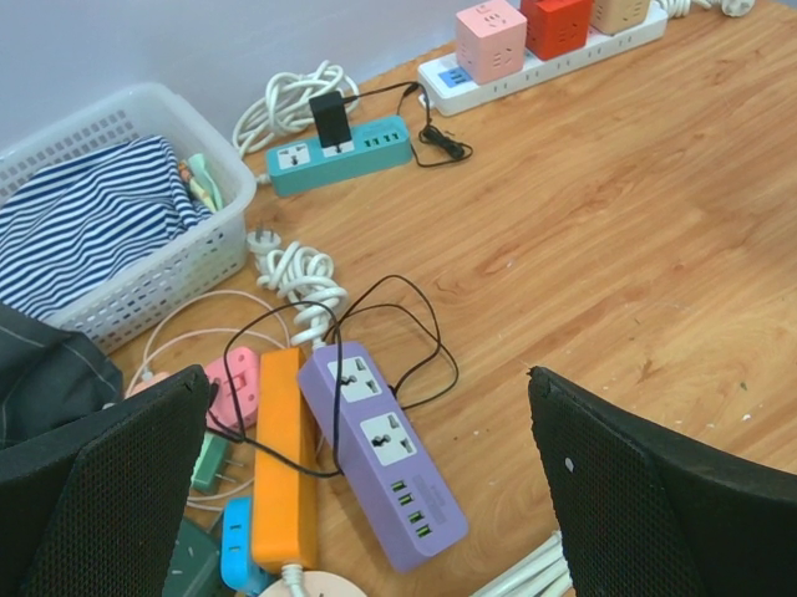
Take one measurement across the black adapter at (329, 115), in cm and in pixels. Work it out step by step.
Physical size ≈ 5.4 cm
Edges: (324, 94), (338, 145)
Size in the image = √((338 − 324)² + (145 − 94)²) = 53 px
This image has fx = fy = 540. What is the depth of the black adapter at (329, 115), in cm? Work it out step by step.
Distance from the camera = focal length × physical size ÷ size in the image = 540 × 5.4 ÷ 53 = 55.0 cm
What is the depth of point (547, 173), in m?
0.559
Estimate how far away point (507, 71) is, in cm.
61.6
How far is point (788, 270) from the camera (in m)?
0.451
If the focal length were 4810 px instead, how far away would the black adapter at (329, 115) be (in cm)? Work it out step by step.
Distance from the camera = focal length × physical size ÷ size in the image = 4810 × 5.4 ÷ 53 = 490.1 cm
